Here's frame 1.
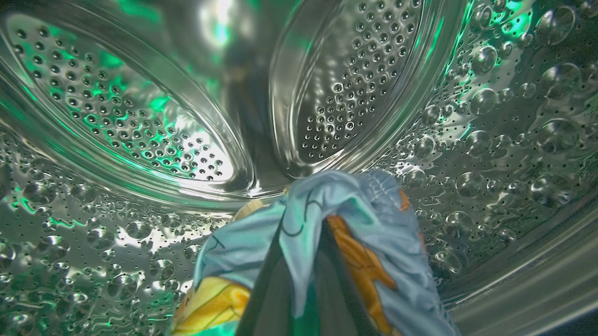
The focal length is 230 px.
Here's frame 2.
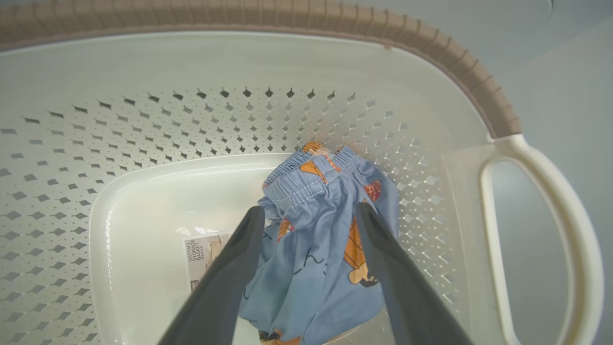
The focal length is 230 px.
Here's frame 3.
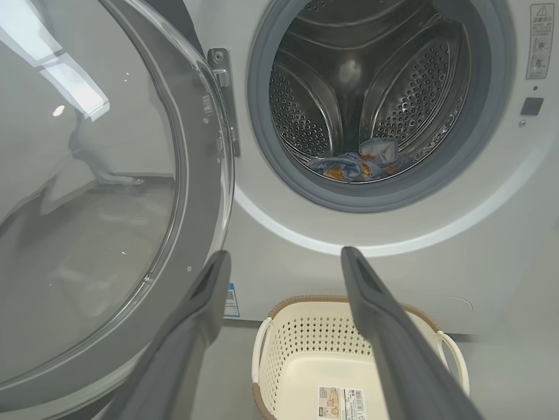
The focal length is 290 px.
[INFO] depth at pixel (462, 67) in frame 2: 0.097 m.
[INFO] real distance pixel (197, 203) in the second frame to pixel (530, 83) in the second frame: 0.602 m.
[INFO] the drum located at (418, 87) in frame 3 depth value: 0.673 m.
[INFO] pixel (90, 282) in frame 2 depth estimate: 0.161 m.
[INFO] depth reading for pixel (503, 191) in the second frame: 0.361 m.
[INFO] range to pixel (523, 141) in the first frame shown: 0.180 m.
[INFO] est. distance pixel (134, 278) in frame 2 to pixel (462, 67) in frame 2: 0.242 m.
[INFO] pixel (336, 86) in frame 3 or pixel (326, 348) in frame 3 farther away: Pixel (336, 86) in frame 3.
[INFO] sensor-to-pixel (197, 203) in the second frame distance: 0.191 m.
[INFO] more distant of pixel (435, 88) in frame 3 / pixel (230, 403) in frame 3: Pixel (435, 88) in frame 3.
